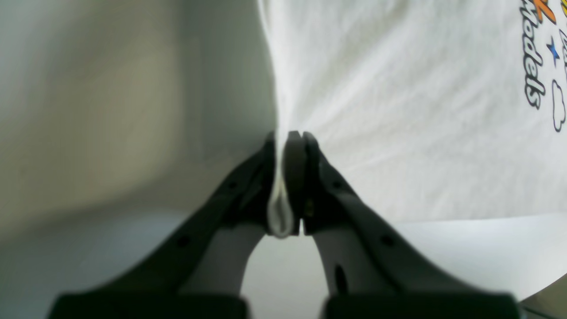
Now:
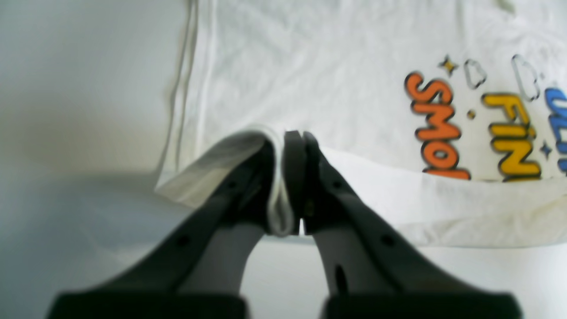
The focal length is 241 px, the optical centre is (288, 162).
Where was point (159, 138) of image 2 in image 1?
out of view
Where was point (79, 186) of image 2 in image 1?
out of view
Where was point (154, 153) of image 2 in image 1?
out of view
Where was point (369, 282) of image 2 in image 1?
on the gripper
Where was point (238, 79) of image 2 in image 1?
out of view
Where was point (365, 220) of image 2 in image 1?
on the gripper
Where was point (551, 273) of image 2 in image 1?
out of view
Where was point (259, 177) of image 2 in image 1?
on the gripper
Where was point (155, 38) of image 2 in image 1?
out of view
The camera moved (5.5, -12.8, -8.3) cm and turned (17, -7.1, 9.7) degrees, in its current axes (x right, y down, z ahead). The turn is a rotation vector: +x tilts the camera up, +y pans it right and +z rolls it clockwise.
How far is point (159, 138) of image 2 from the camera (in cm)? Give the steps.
In image 1: out of view, so can't triangulate
Estimated depth ≈ 22.2 cm
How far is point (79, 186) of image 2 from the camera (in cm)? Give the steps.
In image 1: out of view, so can't triangulate
Estimated depth ≈ 20.2 cm
